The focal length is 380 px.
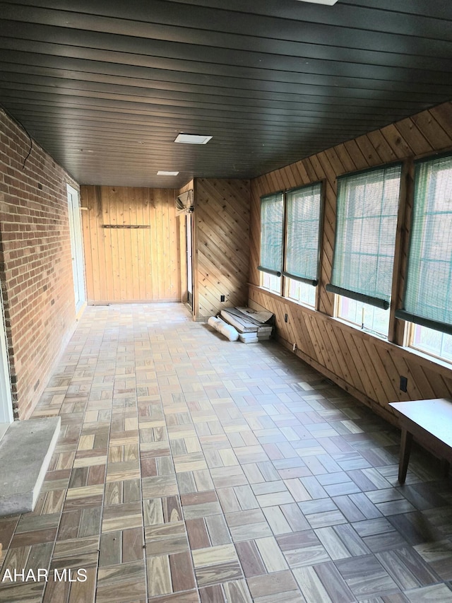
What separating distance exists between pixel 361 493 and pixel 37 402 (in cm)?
268

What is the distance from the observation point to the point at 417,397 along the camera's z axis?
9.09 ft

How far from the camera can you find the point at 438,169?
100 inches

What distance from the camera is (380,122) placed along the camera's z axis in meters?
2.97

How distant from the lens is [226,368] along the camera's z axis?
168 inches

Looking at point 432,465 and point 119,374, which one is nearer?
point 432,465

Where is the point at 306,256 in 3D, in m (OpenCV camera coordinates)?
(0.92, -0.52, 4.40)

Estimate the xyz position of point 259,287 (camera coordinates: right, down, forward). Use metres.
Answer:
(0.53, -0.22, 6.00)

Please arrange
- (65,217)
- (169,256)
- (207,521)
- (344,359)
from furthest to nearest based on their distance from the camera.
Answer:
(169,256), (65,217), (344,359), (207,521)

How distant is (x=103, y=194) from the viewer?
7.40 m

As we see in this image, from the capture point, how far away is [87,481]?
2320 millimetres

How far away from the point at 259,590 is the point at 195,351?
3309 mm

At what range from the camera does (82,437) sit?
2.82 m

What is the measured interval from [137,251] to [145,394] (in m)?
4.71

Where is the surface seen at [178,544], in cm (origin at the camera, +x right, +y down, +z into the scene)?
(-23, 118, 186)

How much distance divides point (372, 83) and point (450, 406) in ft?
6.53

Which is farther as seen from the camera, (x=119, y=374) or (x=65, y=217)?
(x=65, y=217)

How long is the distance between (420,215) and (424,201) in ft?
0.34

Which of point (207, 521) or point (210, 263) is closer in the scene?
point (207, 521)

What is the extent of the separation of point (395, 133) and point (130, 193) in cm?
566

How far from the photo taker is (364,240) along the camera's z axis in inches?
131

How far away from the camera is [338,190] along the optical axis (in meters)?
3.66

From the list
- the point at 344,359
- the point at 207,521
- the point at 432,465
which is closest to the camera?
the point at 207,521
